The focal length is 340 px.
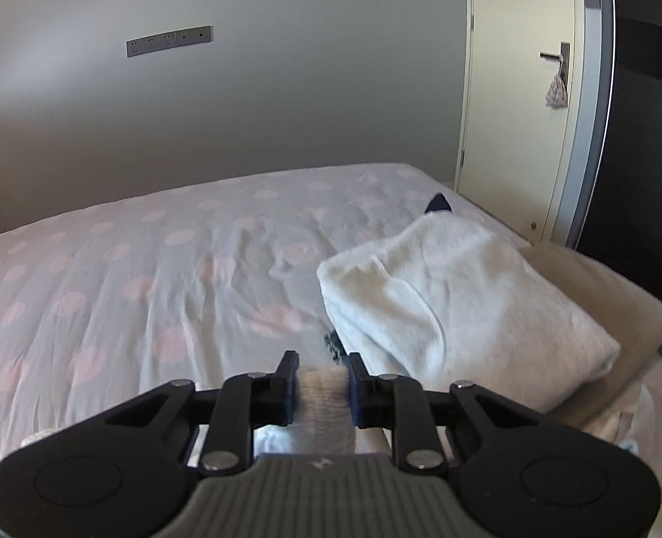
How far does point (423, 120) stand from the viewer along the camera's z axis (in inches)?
75.29

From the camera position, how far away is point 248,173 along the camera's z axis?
69.26 inches

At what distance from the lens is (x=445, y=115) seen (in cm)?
193.2

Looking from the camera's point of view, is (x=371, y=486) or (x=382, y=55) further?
(x=382, y=55)

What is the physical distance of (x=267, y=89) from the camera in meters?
1.57

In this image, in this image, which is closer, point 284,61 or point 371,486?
point 371,486

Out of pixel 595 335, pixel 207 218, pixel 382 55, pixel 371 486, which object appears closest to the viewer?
pixel 371 486

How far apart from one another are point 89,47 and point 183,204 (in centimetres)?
124.7

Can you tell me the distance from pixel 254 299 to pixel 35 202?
1.82m

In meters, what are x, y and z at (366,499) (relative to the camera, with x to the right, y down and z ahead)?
(0.006, 0.036, 0.046)

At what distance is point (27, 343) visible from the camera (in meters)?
0.41

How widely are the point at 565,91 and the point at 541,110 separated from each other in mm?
200

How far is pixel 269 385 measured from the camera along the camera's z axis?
0.10 meters

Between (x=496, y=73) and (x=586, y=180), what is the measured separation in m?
0.80

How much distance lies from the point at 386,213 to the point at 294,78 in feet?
3.91

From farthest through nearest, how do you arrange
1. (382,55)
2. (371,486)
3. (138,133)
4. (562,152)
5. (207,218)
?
(382,55) → (138,133) → (562,152) → (207,218) → (371,486)

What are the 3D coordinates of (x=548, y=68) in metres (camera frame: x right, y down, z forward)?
(1.045, -0.968, 1.226)

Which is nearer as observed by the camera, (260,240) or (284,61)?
(260,240)

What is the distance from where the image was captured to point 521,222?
1.70 metres

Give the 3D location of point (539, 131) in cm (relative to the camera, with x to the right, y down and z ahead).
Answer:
(104.5, -68.9, 142.1)

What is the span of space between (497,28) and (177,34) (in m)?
1.68

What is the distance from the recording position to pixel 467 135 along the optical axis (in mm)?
1973

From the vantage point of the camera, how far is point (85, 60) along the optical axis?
3.839ft
